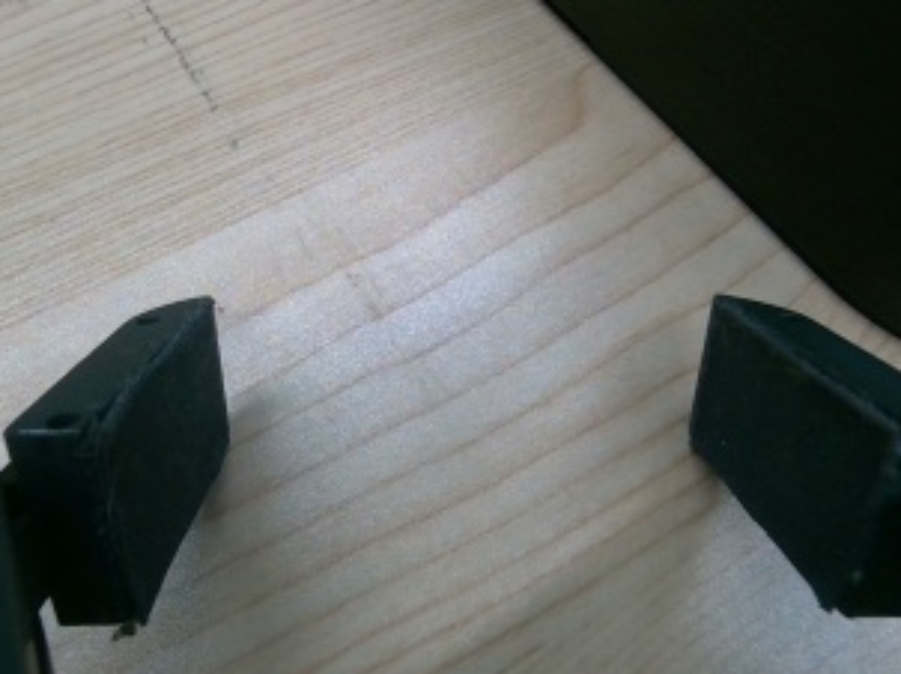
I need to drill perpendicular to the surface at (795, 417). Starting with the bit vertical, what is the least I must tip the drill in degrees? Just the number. 82
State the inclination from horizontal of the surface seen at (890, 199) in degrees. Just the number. 90
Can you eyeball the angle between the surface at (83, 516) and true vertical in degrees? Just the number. 47
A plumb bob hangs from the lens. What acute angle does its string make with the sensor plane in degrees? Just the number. 63
